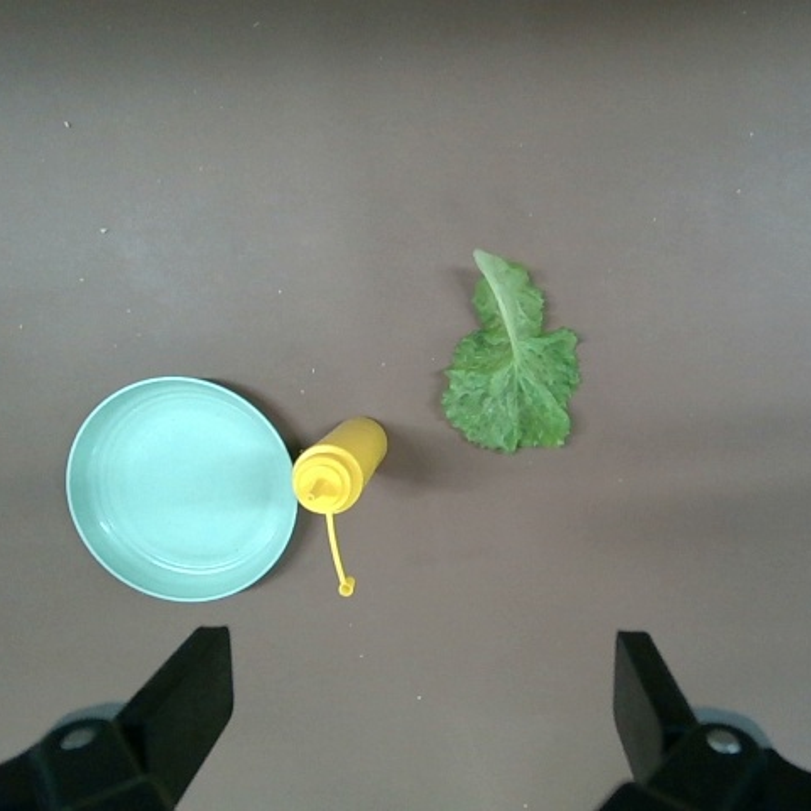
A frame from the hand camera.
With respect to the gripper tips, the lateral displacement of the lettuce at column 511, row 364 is 47 mm right.
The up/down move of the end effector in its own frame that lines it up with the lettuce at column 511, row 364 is 52 mm up.
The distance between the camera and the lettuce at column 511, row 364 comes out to 544 mm.
